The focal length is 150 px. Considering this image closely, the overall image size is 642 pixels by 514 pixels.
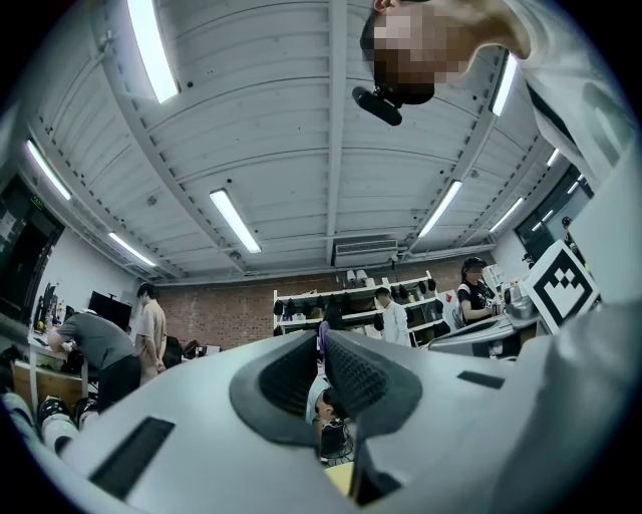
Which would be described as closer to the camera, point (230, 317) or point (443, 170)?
point (443, 170)

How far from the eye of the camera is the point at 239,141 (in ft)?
4.103

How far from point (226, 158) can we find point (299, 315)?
253.6 cm

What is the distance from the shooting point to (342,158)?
5.236 feet

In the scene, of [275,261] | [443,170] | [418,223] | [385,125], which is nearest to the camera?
[385,125]

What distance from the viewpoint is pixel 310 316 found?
2.478m

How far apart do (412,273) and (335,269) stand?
1921 mm

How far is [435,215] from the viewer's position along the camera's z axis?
2065 mm

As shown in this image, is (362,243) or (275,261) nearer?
(362,243)

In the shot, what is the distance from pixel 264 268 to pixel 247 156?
8.883 feet

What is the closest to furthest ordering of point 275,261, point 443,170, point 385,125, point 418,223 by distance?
1. point 385,125
2. point 443,170
3. point 418,223
4. point 275,261

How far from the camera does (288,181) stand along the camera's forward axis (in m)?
1.792

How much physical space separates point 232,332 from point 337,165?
3.590 meters

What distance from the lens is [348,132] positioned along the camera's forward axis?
1329 mm

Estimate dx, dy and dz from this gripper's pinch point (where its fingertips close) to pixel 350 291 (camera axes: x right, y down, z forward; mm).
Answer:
(528, 532, 2416)

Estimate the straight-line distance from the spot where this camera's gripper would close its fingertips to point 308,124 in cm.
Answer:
179.7

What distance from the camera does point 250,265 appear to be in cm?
348.5

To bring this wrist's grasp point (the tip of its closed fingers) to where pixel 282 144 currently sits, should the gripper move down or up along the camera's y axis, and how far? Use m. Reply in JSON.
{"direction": "up", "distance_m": 1.272}

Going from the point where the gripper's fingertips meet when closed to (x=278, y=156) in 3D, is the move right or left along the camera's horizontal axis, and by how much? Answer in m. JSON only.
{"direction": "left", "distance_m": 0.468}

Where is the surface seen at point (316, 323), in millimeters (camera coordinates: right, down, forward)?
(-45, 1073, 2329)

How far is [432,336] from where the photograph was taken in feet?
7.277

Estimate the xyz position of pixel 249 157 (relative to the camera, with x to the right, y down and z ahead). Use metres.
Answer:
(-0.787, -1.133, 1.430)

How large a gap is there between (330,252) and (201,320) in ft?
11.264

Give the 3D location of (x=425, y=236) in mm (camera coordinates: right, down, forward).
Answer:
(2587, -515, 3215)

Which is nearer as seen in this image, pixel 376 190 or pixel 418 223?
pixel 376 190

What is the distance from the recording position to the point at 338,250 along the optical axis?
9.433 feet

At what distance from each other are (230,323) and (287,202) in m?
2.825
